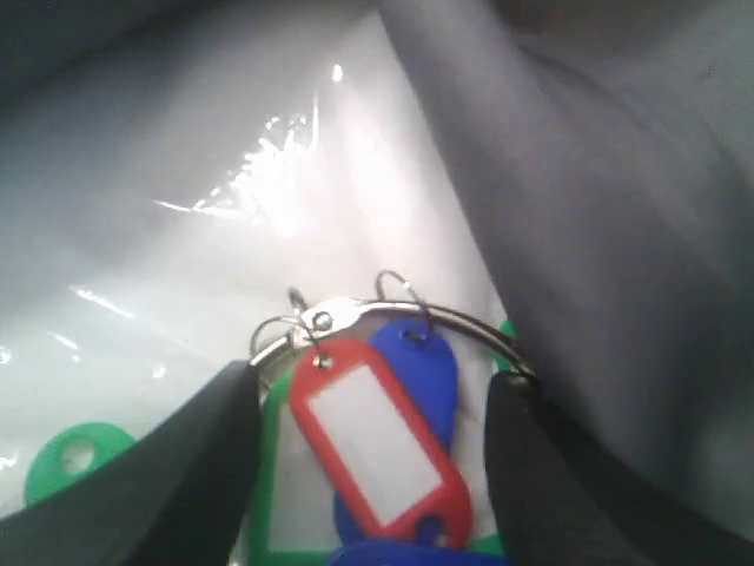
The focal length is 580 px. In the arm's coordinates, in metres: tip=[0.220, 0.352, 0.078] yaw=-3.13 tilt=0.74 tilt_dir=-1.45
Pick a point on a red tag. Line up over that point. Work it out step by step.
Red tag: pixel (371, 442)
Where the gripper would land: (372, 412)
Offset right in the image ≈ 0.000 m
Offset up in the image ≈ -0.006 m
Image right, in the arm's axes = (cos(yaw), sin(yaw)) = (cos(-3.13), sin(-3.13)) = (-1.000, -0.012)
Image up, in the arm's axes = (-sin(yaw), cos(yaw)) = (0.012, -1.000)
Move = offset right × image right + offset up × image up = 0.000 × (-1.000, -0.012) + (-0.006) × (0.012, -1.000) = (0.000, 0.006) m
Goal = tip + move = (0.220, 0.352) + (0.000, 0.006) = (0.220, 0.358) m
Length of the move = √(0.000² + 0.006²) = 0.006 m
Already lined up (within 0.02 m)? 0.006 < 0.02, so yes
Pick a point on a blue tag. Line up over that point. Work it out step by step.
Blue tag: pixel (424, 372)
Where the gripper would land: (372, 412)
Offset right in the image ≈ 0.010 m
Offset up in the image ≈ 0.009 m
Image right, in the arm's axes = (cos(yaw), sin(yaw)) = (cos(-3.13), sin(-3.13)) = (-1.000, -0.012)
Image up, in the arm's axes = (-sin(yaw), cos(yaw)) = (0.012, -1.000)
Move = offset right × image right + offset up × image up = 0.010 × (-1.000, -0.012) + 0.009 × (0.012, -1.000) = (-0.010, -0.009) m
Goal = tip + move = (0.220, 0.352) + (-0.010, -0.009) = (0.210, 0.343) m
Length of the move = √((-0.010)² + (-0.009)²) = 0.013 m
Already lined up (within 0.02 m)? 0.013 < 0.02, so yes
